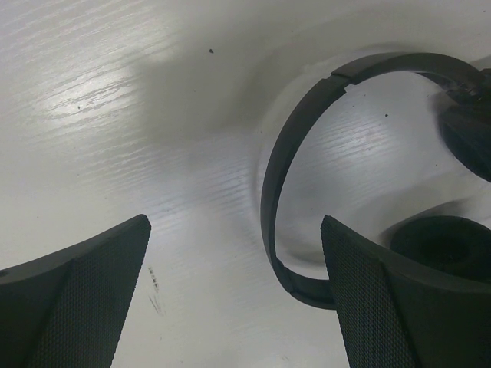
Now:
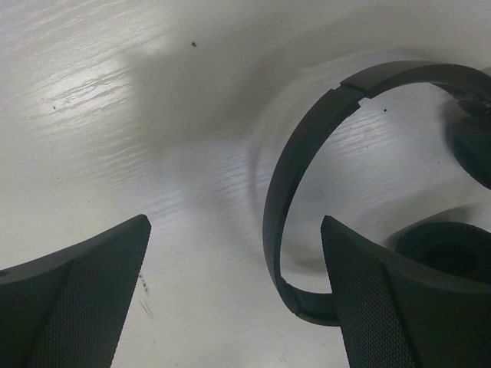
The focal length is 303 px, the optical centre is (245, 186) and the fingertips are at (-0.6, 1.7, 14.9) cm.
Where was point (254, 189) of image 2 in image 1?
[257, 189]
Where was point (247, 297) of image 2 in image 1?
[251, 295]
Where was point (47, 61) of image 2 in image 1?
[75, 64]
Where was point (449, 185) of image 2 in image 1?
[443, 180]
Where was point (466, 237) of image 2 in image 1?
[459, 229]
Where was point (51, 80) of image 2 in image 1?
[77, 82]
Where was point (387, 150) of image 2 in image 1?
[387, 152]
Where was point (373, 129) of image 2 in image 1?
[375, 133]
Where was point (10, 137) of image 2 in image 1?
[36, 135]
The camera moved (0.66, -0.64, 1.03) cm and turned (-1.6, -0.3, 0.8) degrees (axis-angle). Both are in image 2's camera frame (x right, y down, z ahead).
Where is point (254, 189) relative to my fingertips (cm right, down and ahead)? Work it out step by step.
In image 1: (257, 189)
Lens distortion: small
With the camera's turn undone = (257, 189) rotated by (1.6, 0.3, -0.8) degrees = (259, 180)
Parallax in y = 180 - 189 = -9 px, too small to triangulate
Depth: about 19.0 cm
Right of the camera = (x - centre x) * depth / focal length = (254 - 245) * 19.0 / 303 = 0.6 cm
Down from the camera = (y - centre y) * depth / focal length = (189 - 186) * 19.0 / 303 = 0.2 cm
Offset = (right, down, depth) - fingertips = (0.6, 0.2, 19.0) - (-0.6, 1.7, 14.9) = (1.2, -1.5, 4.1) cm
Between the fingers? no
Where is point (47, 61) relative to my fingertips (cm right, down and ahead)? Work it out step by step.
In image 1: (75, 64)
Lens distortion: small
With the camera's turn undone = (75, 64) rotated by (1.6, 0.3, -0.8) degrees = (73, 57)
Parallax in x = 73 - 47 = 26 px
Pixels from centre = 73 - 245 = -172 px
Depth = (focal length * move right - pixels from centre * move ahead) / parallax = (303 * 0.66 - (-172) * 1.03) / 26 = (199.98 - (-177.16)) / 26 = 377.14 / 26 = 14.5 cm
Right of the camera: about -9.6 cm
Down from the camera: about -6.1 cm
Offset = (right, down, depth) - fingertips = (-9.6, -6.1, 14.5) - (-0.6, 1.7, 14.9) = (-9.0, -7.8, -0.4) cm
Between the fingers? no
